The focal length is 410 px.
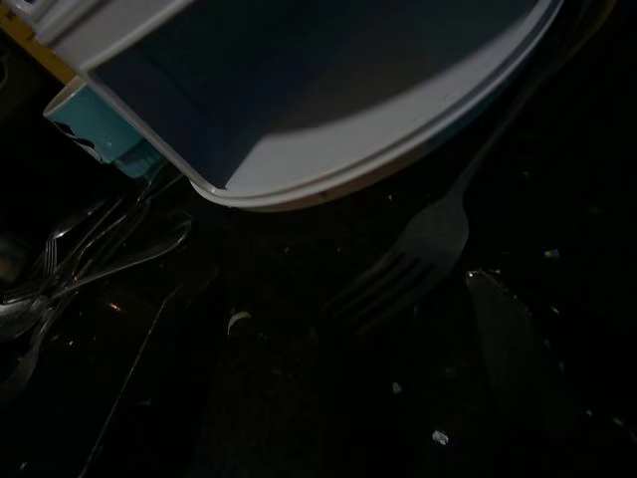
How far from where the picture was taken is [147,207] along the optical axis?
13.00 inches

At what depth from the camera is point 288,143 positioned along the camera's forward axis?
237 millimetres

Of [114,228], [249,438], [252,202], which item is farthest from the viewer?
[114,228]

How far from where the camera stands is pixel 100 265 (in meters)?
0.314

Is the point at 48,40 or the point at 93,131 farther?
the point at 93,131

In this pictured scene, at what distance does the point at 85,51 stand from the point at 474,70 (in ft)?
0.534

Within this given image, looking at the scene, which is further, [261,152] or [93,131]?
[93,131]

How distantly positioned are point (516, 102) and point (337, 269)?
0.339ft

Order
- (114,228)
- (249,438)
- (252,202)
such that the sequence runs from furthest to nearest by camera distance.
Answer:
(114,228), (252,202), (249,438)

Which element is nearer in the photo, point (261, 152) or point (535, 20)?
point (535, 20)

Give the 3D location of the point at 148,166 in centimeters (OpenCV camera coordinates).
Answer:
(-15.9, -6.5, 37.2)

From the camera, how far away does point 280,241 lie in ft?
0.704

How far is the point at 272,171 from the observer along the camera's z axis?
225 millimetres

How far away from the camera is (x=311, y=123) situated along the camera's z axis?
0.236 meters

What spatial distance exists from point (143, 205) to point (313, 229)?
7.85 inches

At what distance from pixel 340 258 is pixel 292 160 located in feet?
0.283

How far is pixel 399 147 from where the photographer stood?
0.587ft

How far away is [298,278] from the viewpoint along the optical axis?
0.620 feet

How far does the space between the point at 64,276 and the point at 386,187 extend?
0.296m

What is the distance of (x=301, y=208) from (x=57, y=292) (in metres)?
0.241

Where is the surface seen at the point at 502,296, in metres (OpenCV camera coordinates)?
(0.039, 0.013, 0.086)

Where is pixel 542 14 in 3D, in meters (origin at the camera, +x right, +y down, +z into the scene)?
(0.090, -0.090, 0.163)

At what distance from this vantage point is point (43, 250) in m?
0.406
